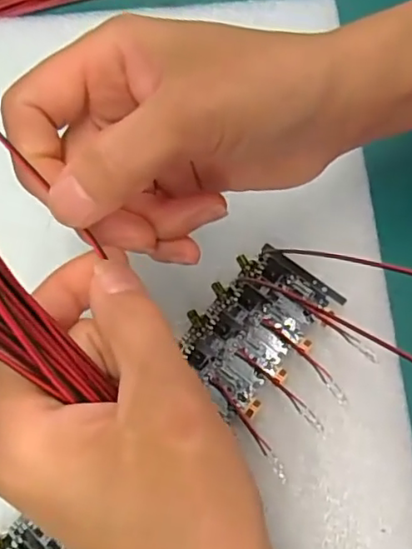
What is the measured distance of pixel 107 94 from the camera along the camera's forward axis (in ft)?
0.564

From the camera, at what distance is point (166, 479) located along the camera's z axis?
0.435 ft

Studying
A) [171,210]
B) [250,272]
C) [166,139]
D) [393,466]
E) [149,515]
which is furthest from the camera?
[250,272]

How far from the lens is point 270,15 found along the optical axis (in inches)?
12.11

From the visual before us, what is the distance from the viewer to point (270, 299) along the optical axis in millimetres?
242

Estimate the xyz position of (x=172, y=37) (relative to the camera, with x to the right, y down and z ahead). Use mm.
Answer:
(-10, -67, 165)

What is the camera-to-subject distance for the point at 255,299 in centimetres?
24.1

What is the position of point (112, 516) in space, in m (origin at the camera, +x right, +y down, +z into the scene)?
(-0.021, 0.055, 0.131)

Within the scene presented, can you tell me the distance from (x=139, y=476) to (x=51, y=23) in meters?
0.255

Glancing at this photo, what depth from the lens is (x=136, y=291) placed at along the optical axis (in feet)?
0.534

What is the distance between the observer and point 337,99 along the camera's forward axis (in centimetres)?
17.1

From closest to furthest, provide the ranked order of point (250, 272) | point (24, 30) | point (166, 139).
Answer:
point (166, 139)
point (250, 272)
point (24, 30)

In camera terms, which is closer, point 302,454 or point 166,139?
point 166,139

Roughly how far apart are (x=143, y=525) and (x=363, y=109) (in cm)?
13.4

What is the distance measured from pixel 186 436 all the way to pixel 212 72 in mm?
95

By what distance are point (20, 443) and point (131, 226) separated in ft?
0.231

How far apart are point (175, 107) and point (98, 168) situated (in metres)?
0.026

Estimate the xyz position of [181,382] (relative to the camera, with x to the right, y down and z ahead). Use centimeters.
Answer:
(-0.6, 2.6, 14.2)

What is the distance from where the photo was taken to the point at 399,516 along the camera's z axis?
21.2cm

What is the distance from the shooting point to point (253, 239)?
252 mm

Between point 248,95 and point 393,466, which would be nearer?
point 248,95

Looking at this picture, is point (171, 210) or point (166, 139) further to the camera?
point (171, 210)
